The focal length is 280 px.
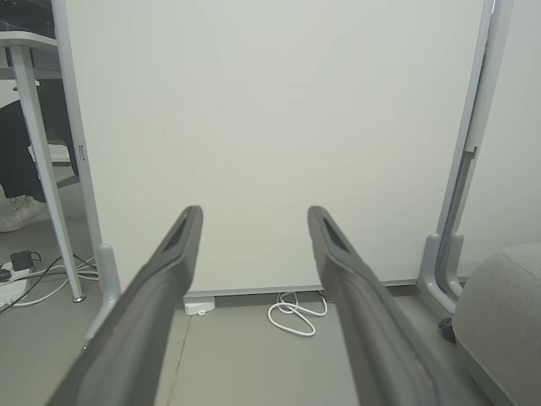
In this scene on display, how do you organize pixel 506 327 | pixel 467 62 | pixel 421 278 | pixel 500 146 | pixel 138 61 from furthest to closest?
pixel 421 278 → pixel 500 146 → pixel 467 62 → pixel 138 61 → pixel 506 327

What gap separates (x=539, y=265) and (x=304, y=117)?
55.3 cm

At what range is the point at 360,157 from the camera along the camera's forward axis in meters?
0.729

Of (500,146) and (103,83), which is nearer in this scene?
(103,83)

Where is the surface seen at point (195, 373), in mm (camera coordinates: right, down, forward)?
(-179, 410, 662)

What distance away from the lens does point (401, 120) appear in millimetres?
706

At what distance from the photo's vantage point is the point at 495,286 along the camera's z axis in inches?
21.24

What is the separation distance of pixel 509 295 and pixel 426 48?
0.565 meters

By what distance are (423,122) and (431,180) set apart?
0.171m

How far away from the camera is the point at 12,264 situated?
3.329ft

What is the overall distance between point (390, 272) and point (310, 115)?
55.5 cm

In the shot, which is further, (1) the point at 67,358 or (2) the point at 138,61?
(1) the point at 67,358

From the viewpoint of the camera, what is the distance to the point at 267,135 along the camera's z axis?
2.238ft

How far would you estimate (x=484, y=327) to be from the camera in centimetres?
55.1

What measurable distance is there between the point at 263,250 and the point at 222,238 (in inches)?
4.84

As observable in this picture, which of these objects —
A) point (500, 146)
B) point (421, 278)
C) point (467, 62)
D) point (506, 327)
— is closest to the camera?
point (506, 327)

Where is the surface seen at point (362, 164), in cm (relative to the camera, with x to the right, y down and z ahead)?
(24.6, -10.2, 73.7)

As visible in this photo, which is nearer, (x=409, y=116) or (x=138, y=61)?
(x=138, y=61)

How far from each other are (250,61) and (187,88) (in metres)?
0.158

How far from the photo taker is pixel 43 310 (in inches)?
32.93

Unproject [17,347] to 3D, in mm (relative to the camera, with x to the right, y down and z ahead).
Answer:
(-676, 389, 700)

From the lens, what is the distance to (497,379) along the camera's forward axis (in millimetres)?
512

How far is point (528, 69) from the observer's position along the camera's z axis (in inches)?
27.06
